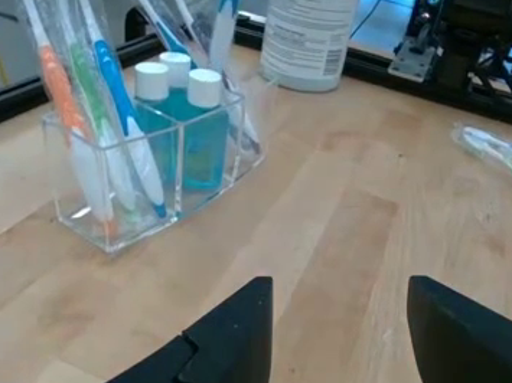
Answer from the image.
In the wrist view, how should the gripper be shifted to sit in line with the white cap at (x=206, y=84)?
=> left 7.1 centimeters / up 2.8 centimeters
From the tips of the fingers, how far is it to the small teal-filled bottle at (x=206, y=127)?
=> about 23.9 centimeters
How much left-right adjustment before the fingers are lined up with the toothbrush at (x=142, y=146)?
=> left 10.5 centimeters
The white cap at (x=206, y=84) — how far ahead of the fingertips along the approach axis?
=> about 23.0 centimeters
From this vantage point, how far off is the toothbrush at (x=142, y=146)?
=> about 28.9 centimeters
